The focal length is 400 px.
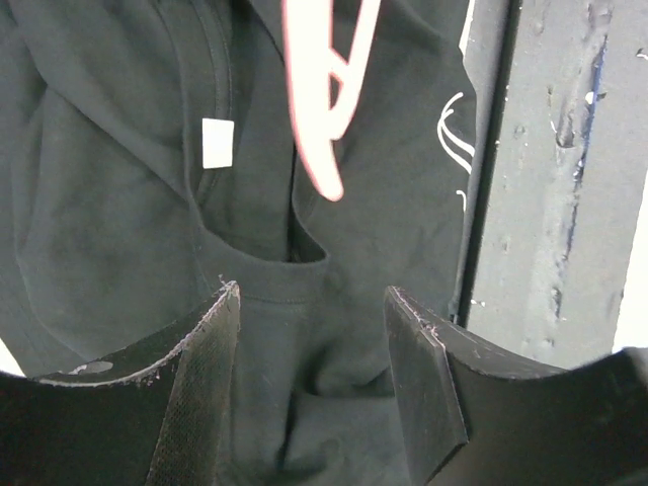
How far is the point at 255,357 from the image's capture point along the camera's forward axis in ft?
0.694

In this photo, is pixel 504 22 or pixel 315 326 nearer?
pixel 315 326

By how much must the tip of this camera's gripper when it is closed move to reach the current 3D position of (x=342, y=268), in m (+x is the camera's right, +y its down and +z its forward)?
(0.014, -0.004, 0.098)

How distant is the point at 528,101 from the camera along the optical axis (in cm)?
26.5

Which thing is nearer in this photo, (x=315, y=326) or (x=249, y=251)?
(x=249, y=251)

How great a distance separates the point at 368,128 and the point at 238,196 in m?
0.086

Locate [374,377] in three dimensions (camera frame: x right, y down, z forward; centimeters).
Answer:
(2.9, 7.8, 23.6)

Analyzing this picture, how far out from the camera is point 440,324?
0.105 meters

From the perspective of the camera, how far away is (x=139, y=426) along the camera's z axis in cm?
6.2

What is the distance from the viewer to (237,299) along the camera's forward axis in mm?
147

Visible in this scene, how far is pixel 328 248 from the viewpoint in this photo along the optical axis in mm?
246

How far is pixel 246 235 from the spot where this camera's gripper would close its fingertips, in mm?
90

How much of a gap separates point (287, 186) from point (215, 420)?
5.77 inches

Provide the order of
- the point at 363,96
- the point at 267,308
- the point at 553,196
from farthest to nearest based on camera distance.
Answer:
the point at 553,196, the point at 363,96, the point at 267,308

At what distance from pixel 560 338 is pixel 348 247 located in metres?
0.156

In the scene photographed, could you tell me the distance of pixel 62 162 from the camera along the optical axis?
21.2 centimetres

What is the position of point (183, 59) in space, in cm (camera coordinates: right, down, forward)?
(-7.8, -10.3, 21.9)

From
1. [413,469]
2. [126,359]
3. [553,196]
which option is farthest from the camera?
[553,196]

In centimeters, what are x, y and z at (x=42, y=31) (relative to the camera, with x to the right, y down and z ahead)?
(-15.2, -11.5, 21.1)

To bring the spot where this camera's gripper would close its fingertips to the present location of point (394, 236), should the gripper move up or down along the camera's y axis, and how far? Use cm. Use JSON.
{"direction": "up", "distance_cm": 2.4}

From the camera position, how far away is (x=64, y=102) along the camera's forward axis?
21.2 centimetres

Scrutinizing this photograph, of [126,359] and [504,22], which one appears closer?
[126,359]

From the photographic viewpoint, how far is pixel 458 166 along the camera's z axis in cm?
24.5

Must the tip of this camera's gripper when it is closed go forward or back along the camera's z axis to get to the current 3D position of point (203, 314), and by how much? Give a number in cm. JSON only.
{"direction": "back", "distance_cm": 3.6}

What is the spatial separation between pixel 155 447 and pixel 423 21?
22.2 cm

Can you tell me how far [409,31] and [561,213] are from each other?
0.156 metres

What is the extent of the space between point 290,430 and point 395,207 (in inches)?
5.72
